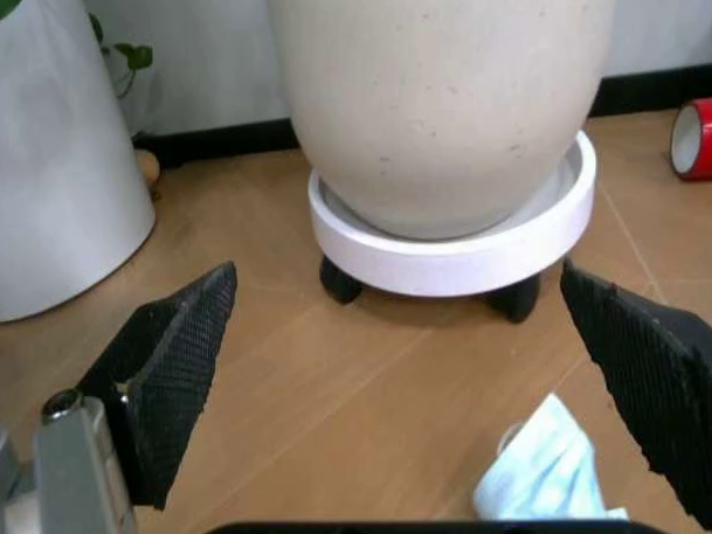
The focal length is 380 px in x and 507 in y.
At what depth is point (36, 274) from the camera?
63.5 cm

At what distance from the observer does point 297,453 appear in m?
0.406

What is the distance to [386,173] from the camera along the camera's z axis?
0.398 metres

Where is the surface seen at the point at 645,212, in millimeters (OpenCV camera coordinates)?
(444, -63, 569)

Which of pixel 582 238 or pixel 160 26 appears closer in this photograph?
pixel 582 238

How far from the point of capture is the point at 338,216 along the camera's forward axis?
50.5cm

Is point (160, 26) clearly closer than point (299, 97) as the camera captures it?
No

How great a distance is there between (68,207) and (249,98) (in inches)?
17.96

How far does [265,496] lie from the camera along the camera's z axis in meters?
0.381

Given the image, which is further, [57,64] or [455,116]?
[57,64]

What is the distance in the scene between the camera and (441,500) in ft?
1.145

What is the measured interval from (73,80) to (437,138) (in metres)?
0.620

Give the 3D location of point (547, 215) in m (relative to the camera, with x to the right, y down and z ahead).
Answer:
(0.215, -0.043, 0.419)

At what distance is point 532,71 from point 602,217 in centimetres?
33.8

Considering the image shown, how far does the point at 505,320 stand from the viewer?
476 mm

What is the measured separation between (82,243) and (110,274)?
0.072 meters

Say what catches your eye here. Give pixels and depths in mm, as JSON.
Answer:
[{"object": "plant pot", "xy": [437, 101], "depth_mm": 342}, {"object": "garbage", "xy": [546, 474], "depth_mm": 296}, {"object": "floor", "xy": [338, 393], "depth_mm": 448}]

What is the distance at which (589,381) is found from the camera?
0.401m
